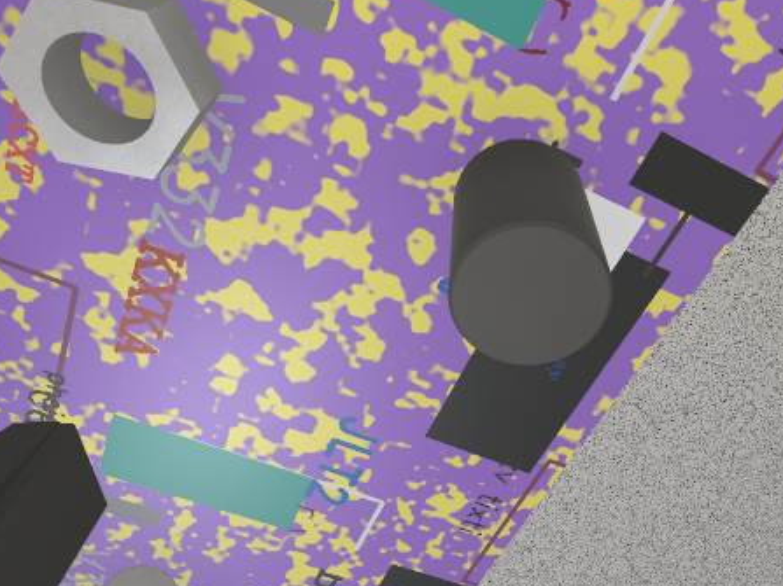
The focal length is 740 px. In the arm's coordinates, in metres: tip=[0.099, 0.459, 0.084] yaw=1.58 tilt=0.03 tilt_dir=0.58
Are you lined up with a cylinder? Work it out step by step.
Cylinder: pixel (526, 256)
Going straight down, the gripper lands at: (482, 107)
Error right in the picture ≈ 0.009 m
Error up in the picture ≈ -0.016 m
Picture right, in the arm's axes = (cos(yaw), sin(yaw)) = (cos(1.58), sin(1.58)) = (-0.009, 1.000)
Picture up, in the arm's axes = (-sin(yaw), cos(yaw)) = (-1.000, -0.009)
Move = error right · picture right + error up · picture up = 0.009 · (-0.009, 1.000) + (-0.016) · (-1.000, -0.009) = (0.016, 0.009) m
Goal = tip + move = (0.099, 0.459) + (0.016, 0.009) = (0.115, 0.468) m
Length of the move = √(0.016² + 0.009²) = 0.018 m
Lined up (within 0.02 m)? 0.018 < 0.02, so yes
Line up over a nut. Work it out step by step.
Nut: pixel (72, 98)
Going straight down, the gripper lands at: (482, 107)
Error right in the picture ≈ -0.100 m
Error up in the picture ≈ 0.006 m
Picture right, in the arm's axes = (cos(yaw), sin(yaw)) = (cos(1.58), sin(1.58)) = (-0.009, 1.000)
Picture up, in the arm's axes = (-sin(yaw), cos(yaw)) = (-1.000, -0.009)
Move = error right · picture right + error up · picture up = -0.100 · (-0.009, 1.000) + 0.006 · (-1.000, -0.009) = (-0.005, -0.100) m
Goal = tip + move = (0.099, 0.459) + (-0.005, -0.100) = (0.094, 0.359) m
Length of the move = √((-0.005)² + (-0.100)²) = 0.100 m
Lined up to begin with (within 0.02 m)? 0.100 ≥ 0.02, so no
